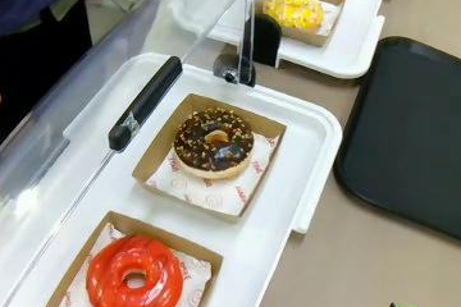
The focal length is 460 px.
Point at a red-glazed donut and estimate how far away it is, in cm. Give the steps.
Location: (149, 305)
Opposite edges: (90, 265), (179, 297)
Span in the image = √((179 − 90)² + (297 − 265)²) = 95 px
Physical span ≈ 9.2 cm
Distance = focal length × physical span ÷ span in the image = 460 × 9.2 ÷ 95 = 44.5 cm
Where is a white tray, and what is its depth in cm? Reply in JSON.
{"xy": [345, 56], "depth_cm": 66.7}
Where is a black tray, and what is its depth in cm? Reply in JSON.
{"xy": [433, 149], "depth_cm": 57.7}
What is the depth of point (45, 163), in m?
0.337
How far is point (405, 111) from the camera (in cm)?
61.4
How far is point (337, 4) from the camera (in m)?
0.753
